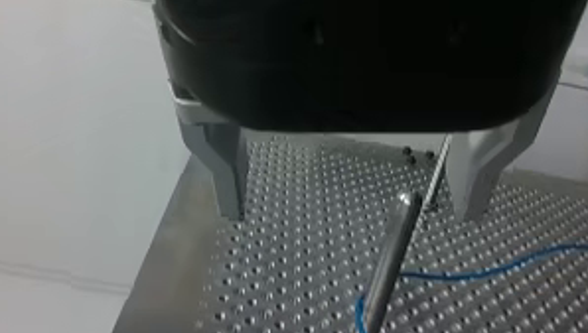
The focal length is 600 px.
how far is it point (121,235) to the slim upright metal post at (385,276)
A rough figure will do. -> 118 cm
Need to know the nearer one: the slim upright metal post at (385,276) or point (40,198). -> The slim upright metal post at (385,276)
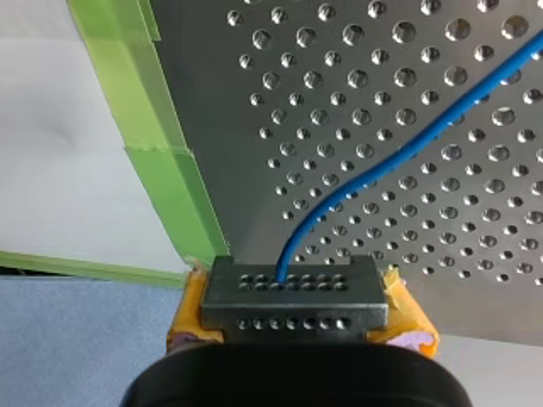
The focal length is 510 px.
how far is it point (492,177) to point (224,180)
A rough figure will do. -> 15 cm
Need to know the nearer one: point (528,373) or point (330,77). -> Point (330,77)
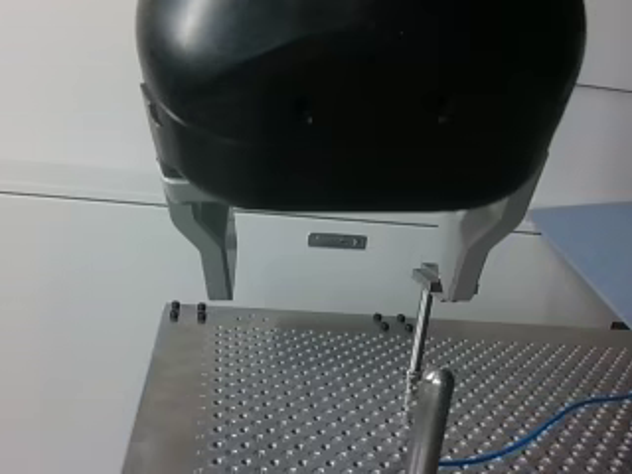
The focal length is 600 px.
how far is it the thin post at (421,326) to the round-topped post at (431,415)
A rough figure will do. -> 36 cm
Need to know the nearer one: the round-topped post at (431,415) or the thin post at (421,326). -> The round-topped post
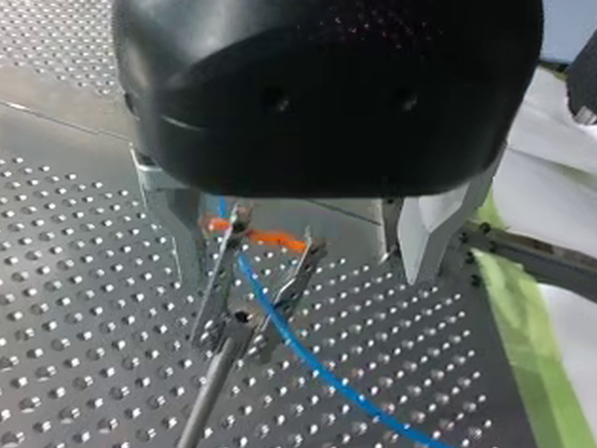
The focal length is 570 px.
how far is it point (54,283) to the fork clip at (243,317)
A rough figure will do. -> 19 cm
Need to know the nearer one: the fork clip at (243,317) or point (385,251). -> The fork clip at (243,317)
